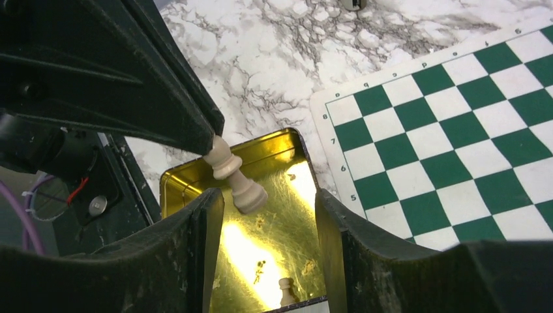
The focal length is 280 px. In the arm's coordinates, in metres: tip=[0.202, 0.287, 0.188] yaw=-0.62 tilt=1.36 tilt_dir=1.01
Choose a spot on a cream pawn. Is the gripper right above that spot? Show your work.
Cream pawn: at (232, 173)
Where the gripper would land: (267, 194)
Offset right in the picture: about -0.008 m
Offset up in the picture: about 0.001 m
Picture right, in the arm's axes = (cos(yaw), sin(yaw)) = (cos(-0.62), sin(-0.62)) = (0.814, -0.581)
Picture up, in the arm's axes = (-sin(yaw), cos(yaw)) = (0.581, 0.814)
Move = offset right * picture right + offset up * picture up = -0.008 * (0.814, -0.581) + 0.001 * (0.581, 0.814) = (-0.006, 0.005) m
Goal = tip + move = (0.202, 0.287) + (-0.006, 0.005) = (0.196, 0.292) m
Distance to move = sqrt((-0.006)^2 + 0.005^2) = 0.008 m
Lined up (within 0.02 m)? 0.008 < 0.02, so yes
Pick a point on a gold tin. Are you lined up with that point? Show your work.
Gold tin: at (261, 244)
Where the gripper would land: (267, 194)
Offset right in the picture: about -0.060 m
Offset up in the picture: about 0.008 m (measured in the arm's xy plane; from this camera angle, the point appears below the landing spot)
Picture right, in the arm's axes = (cos(yaw), sin(yaw)) = (cos(-0.62), sin(-0.62)) = (0.814, -0.581)
Picture up, in the arm's axes = (-sin(yaw), cos(yaw)) = (0.581, 0.814)
Move = offset right * picture right + offset up * picture up = -0.060 * (0.814, -0.581) + 0.008 * (0.581, 0.814) = (-0.044, 0.041) m
Goal = tip + move = (0.202, 0.287) + (-0.044, 0.041) = (0.158, 0.328) m
Distance to move = sqrt((-0.044)^2 + 0.041^2) = 0.060 m
Lined up (within 0.02 m)? 0.060 >= 0.02, so no
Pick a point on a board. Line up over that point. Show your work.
Board: at (450, 124)
Where the gripper would land: (267, 194)
Offset right in the picture: about 0.159 m
Offset up in the picture: about 0.125 m
Picture right, in the arm's axes = (cos(yaw), sin(yaw)) = (cos(-0.62), sin(-0.62)) = (0.814, -0.581)
Picture up, in the arm's axes = (-sin(yaw), cos(yaw)) = (0.581, 0.814)
Move = offset right * picture right + offset up * picture up = 0.159 * (0.814, -0.581) + 0.125 * (0.581, 0.814) = (0.202, 0.009) m
Goal = tip + move = (0.202, 0.287) + (0.202, 0.009) = (0.404, 0.296) m
Distance to move = sqrt(0.202^2 + 0.009^2) = 0.202 m
Lined up before moving (within 0.02 m)? 0.202 >= 0.02, so no
